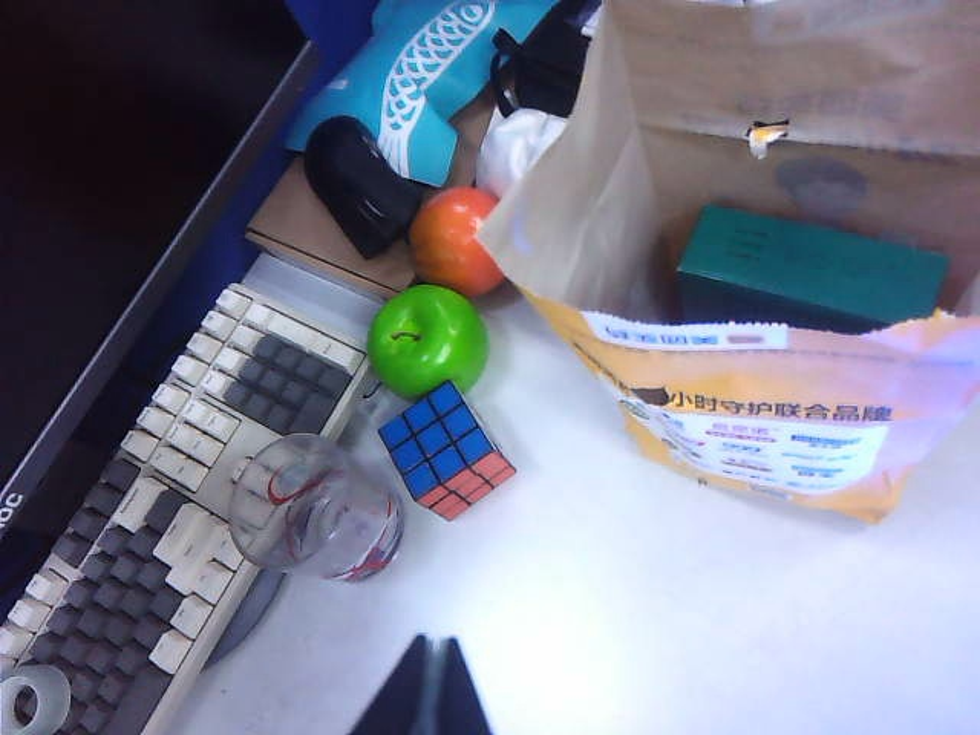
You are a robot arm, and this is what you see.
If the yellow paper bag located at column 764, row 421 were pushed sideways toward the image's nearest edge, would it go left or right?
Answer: right
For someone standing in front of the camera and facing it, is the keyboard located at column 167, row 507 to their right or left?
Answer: right
